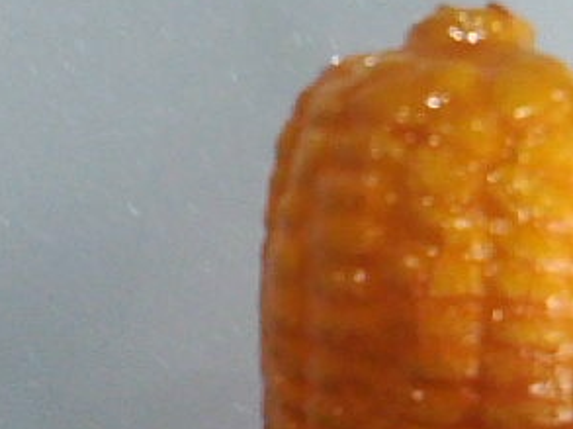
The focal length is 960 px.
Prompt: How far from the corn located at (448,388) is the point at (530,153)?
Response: 2.4 cm

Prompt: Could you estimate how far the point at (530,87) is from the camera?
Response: 9.5 cm

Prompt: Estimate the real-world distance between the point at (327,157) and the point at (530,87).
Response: 2.1 cm

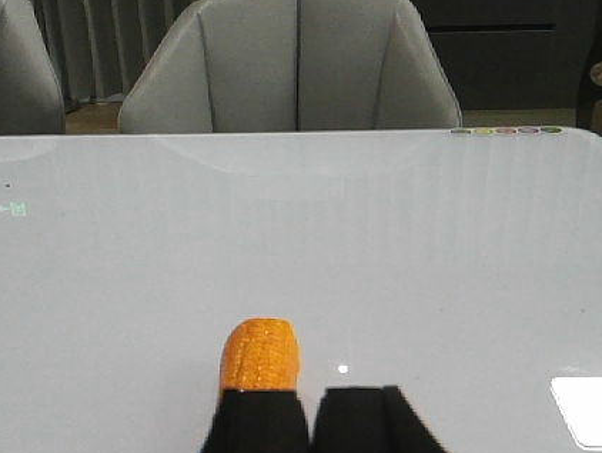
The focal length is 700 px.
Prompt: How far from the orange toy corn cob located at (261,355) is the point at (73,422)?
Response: 11.6 cm

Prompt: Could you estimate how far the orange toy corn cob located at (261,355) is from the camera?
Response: 37.4 cm

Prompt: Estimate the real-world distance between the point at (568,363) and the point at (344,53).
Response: 67.1 cm

